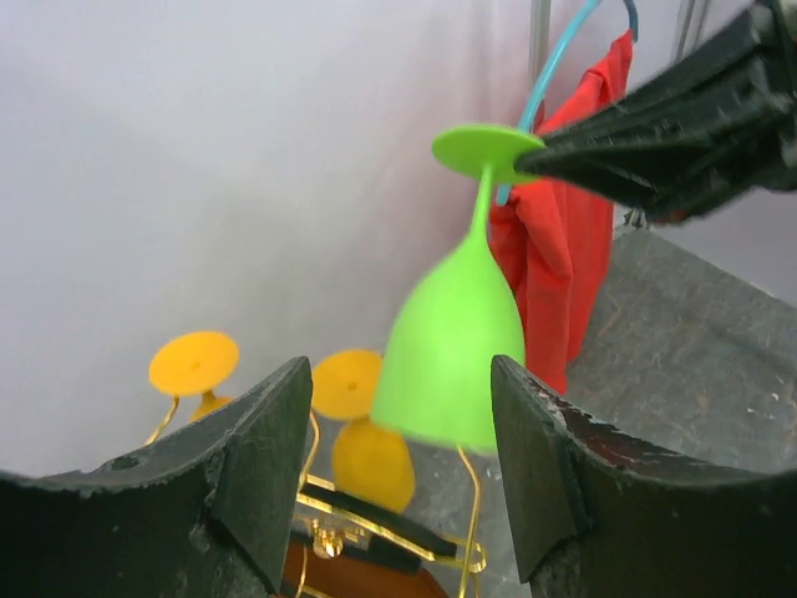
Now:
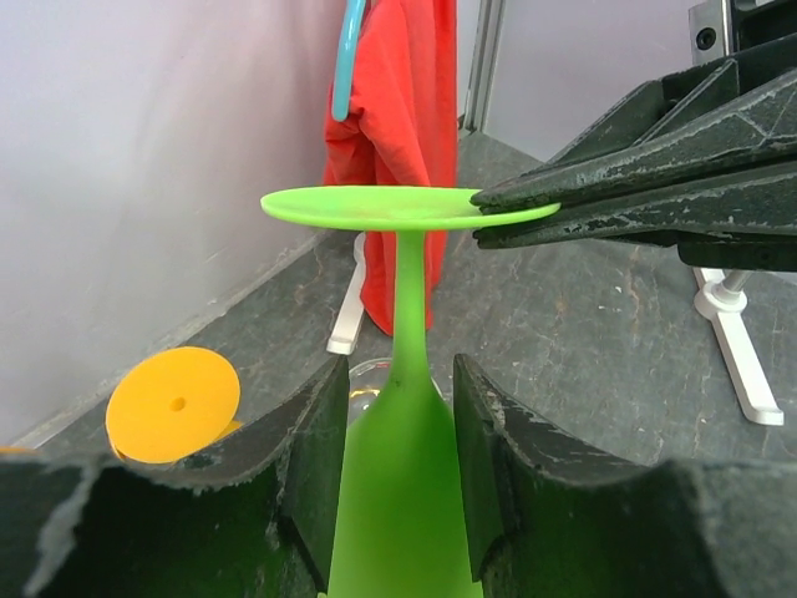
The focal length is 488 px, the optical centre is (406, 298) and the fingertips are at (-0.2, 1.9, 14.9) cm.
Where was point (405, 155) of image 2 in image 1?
[550, 236]
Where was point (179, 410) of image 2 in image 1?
[352, 390]
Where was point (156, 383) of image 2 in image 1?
[340, 369]
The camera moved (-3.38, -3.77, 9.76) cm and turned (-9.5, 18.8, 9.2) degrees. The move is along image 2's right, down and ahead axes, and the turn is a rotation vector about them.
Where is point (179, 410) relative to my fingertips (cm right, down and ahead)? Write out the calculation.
Match in image 1: (352, 390)
Lens distortion: small
Corrected for the turn = (352, 390) rotated by (9.5, -18.8, -9.2) degrees = (191, 334)
Disparity in y = 334 - 410 = -76 px
Pixels from centre = 334 - 298 = 36 px
Depth = (focal length · move down - pixels from centre · move ahead) / disparity = (488 · (-3.77) - 36 · 9.76) / (-76) = (-1839.76 - 351.36) / (-76) = -2191.12 / (-76) = 28.8 cm
Right of the camera = (x - centre x) · depth / focal length = (179 - 406) · 28.8 / 488 = -13.4 cm
Down from the camera = (y - centre y) · depth / focal length = (410 - 298) · 28.8 / 488 = 6.6 cm
Offset = (right, down, depth) - fingertips = (-13.4, 6.6, 28.8) - (-0.2, 1.9, 14.9) = (-13.2, 4.7, 13.9) cm
Between the fingers? no
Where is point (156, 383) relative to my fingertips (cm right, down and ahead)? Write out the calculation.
Match in image 1: (340, 369)
Lens distortion: small
Corrected for the turn = (340, 369) rotated by (9.5, -18.8, -9.2) degrees = (172, 314)
Disparity in y = 314 - 383 = -69 px
Pixels from centre = 314 - 298 = 16 px
Depth = (focal length · move down - pixels from centre · move ahead) / disparity = (488 · (-3.77) - 16 · 9.76) / (-69) = (-1839.76 - 156.16) / (-69) = -1995.92 / (-69) = 28.9 cm
Right of the camera ≈ -14.9 cm
Down from the camera ≈ 5.1 cm
Offset = (right, down, depth) - fingertips = (-14.9, 5.1, 28.9) - (-0.2, 1.9, 14.9) = (-14.7, 3.2, 14.0) cm
Between the fingers? no
